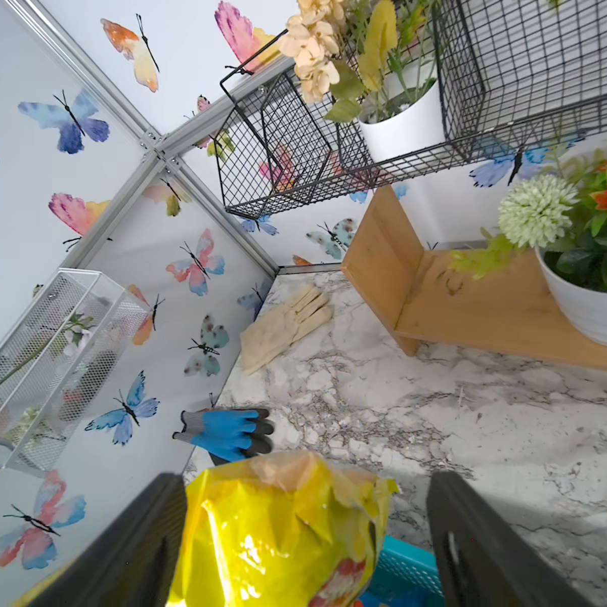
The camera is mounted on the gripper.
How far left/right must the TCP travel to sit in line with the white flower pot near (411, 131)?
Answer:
Right 10.6 centimetres.
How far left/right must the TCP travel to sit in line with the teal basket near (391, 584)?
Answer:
Right 10.9 centimetres.
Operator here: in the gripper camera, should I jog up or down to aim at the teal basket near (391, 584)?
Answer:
Down.
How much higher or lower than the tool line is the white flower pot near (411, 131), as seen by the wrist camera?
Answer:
Up 7.8 centimetres.
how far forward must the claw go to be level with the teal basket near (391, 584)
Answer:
Roughly 15.7 centimetres.
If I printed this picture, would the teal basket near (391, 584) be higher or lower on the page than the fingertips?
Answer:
Lower.
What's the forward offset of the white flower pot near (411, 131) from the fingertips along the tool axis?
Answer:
Roughly 29.5 centimetres.
